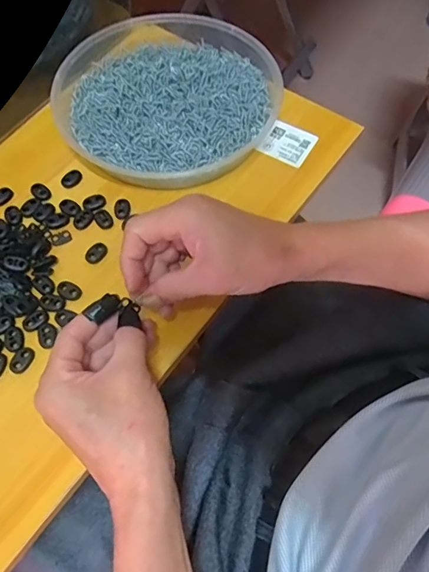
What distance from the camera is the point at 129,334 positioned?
315 millimetres

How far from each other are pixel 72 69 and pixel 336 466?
451mm

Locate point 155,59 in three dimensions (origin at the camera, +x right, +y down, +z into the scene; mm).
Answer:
(-66, -253, 510)

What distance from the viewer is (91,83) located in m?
0.49

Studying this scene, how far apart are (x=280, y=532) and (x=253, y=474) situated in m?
0.06

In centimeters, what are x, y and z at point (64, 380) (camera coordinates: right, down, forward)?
(-9.5, 5.9, 28.7)

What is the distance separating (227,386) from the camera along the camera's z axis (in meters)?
0.35

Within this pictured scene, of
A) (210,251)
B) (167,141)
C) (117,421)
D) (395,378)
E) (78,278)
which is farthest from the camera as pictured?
(167,141)

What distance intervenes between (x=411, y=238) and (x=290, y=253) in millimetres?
93

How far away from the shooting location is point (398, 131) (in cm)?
115.5

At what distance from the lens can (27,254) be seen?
40.7 cm

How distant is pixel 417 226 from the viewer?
33.8 centimetres

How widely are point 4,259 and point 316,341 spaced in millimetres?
279

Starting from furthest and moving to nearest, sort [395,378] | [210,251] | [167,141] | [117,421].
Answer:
[167,141]
[395,378]
[210,251]
[117,421]

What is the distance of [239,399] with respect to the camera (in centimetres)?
35.2

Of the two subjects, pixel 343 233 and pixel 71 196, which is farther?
pixel 71 196

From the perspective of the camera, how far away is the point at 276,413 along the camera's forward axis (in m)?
0.37

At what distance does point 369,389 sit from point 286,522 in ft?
0.42

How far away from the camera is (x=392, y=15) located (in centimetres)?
139.9

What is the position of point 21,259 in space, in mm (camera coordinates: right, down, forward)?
(-171, -24, 403)

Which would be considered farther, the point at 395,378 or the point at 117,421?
the point at 395,378

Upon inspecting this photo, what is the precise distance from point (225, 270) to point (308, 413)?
140mm

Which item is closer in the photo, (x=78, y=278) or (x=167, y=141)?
(x=78, y=278)
